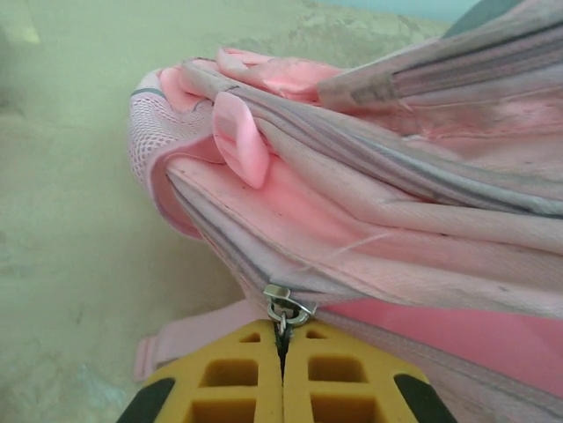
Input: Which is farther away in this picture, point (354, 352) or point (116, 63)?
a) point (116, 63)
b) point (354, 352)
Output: a
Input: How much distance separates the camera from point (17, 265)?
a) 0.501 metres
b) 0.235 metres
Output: b
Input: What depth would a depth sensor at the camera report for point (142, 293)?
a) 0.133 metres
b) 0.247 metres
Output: b
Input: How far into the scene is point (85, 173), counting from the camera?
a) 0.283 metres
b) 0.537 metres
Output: a
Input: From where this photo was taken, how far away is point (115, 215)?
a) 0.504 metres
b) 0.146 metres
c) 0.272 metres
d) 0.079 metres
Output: c
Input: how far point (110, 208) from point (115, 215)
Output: 0.008 metres
